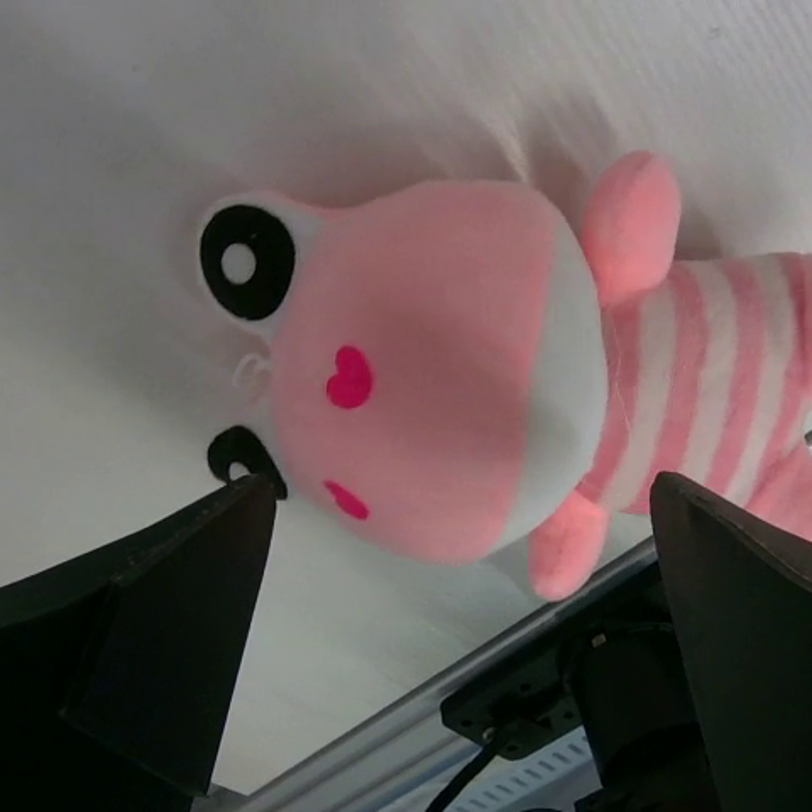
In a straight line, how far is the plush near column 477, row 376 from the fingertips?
0.027 m
